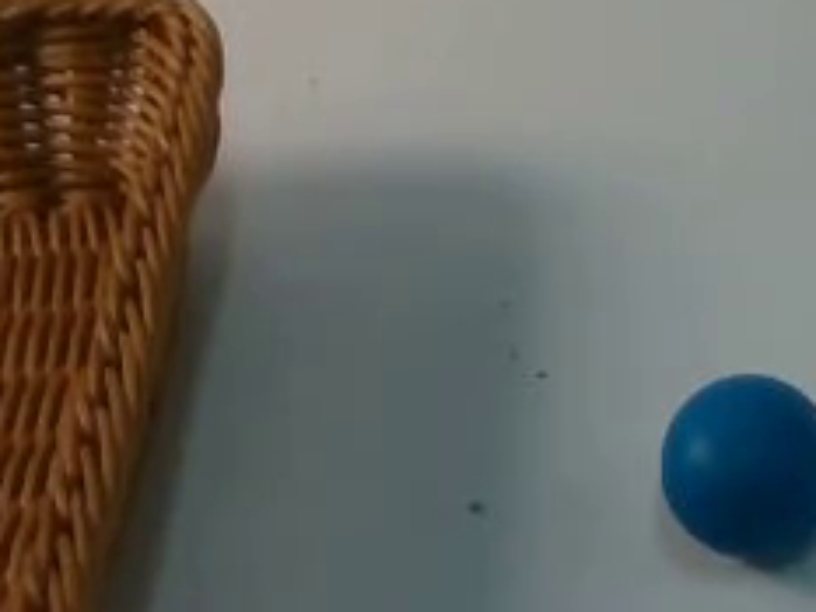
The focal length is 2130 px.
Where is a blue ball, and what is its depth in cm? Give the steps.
Location: (754, 466)
Endpoints: (722, 550), (779, 377)
Apparent span = sqrt((779 - 722)^2 + (550 - 377)^2) = 182 px
Real span ≈ 4.1 cm
Depth = focal length * real span / apparent span = 2130 * 4.1 / 182 = 48.0 cm
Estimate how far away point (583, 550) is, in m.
0.498
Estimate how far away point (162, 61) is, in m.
0.546
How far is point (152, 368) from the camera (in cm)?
50.4
